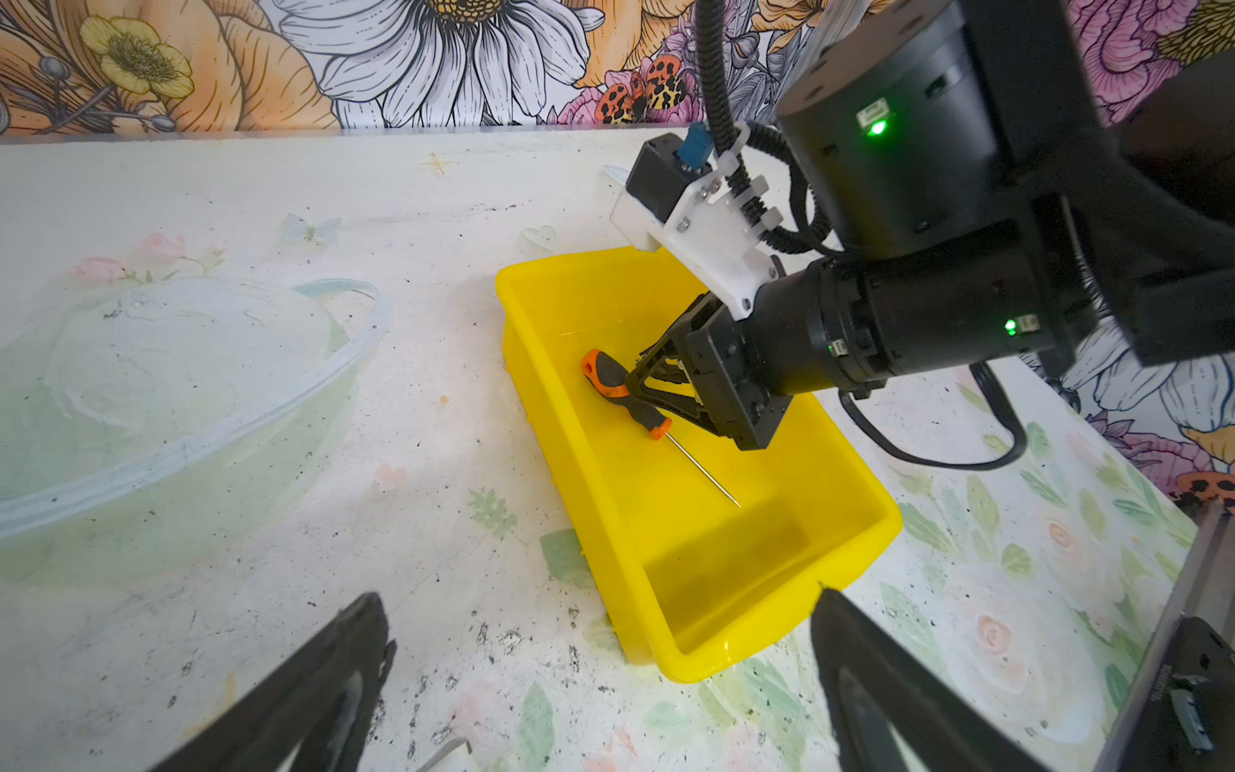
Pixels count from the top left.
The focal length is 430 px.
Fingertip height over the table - 18 centimetres
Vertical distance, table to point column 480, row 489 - 0 centimetres
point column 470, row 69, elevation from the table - 5 centimetres
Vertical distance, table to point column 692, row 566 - 0 centimetres
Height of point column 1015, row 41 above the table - 26 centimetres
